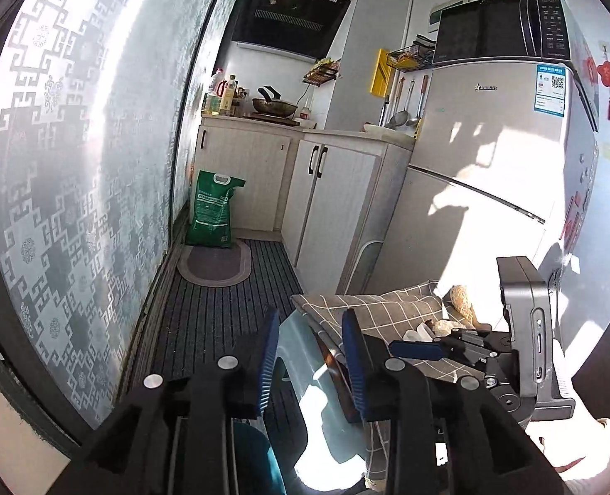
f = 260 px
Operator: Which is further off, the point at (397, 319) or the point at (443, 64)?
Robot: The point at (443, 64).
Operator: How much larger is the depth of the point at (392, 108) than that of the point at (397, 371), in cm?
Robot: Approx. 126.6 cm.
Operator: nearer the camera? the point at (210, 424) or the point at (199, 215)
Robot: The point at (210, 424).
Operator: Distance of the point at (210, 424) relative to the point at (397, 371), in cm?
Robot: Approx. 6.0 cm.
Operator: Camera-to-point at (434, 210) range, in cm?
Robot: Approx. 51.3 cm.
